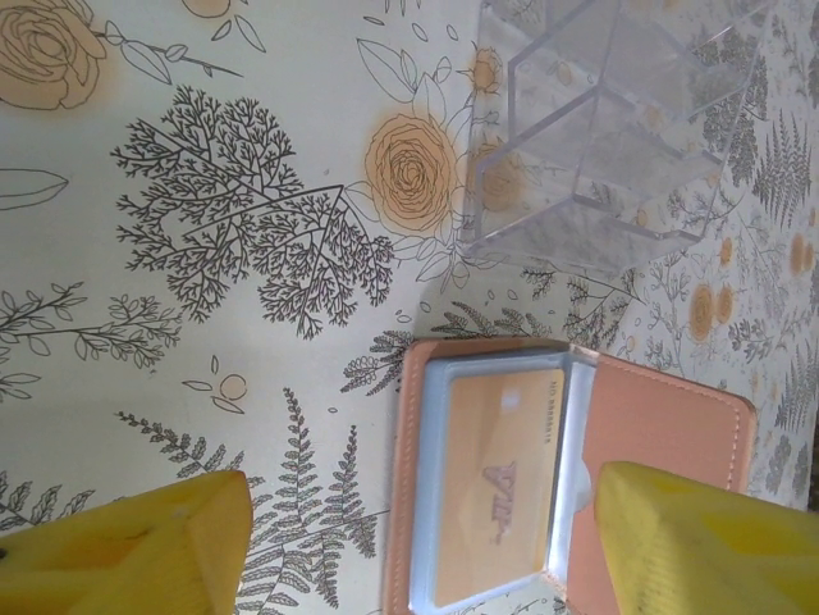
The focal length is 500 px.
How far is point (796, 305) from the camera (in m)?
0.482
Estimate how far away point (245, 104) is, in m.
0.134
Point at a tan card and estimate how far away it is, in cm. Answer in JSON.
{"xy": [504, 415], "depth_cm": 18.9}
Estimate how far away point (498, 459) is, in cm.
18.8
